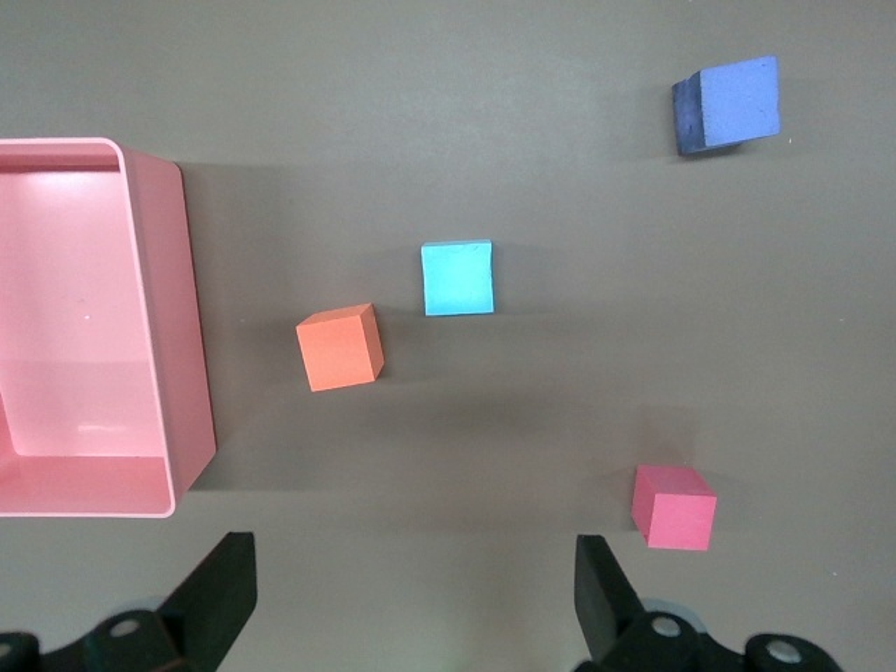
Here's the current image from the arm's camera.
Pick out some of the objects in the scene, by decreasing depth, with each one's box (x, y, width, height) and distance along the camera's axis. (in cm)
pink plastic bin: [0, 139, 216, 378], 56.0 cm
pink cube: [631, 465, 86, 85], 51.0 cm
orange cube: [297, 304, 87, 88], 47.7 cm
cyan cube: [421, 239, 73, 77], 45.5 cm
cyan cube: [672, 56, 108, 99], 42.1 cm

